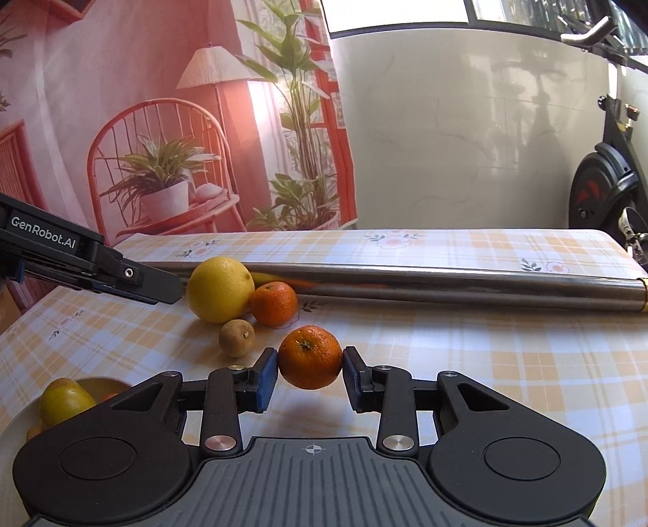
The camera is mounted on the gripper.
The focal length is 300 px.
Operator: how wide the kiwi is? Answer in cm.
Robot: 2.7 cm
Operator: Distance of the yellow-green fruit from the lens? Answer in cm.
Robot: 13.6 cm
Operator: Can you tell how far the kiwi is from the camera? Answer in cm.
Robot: 20.7 cm
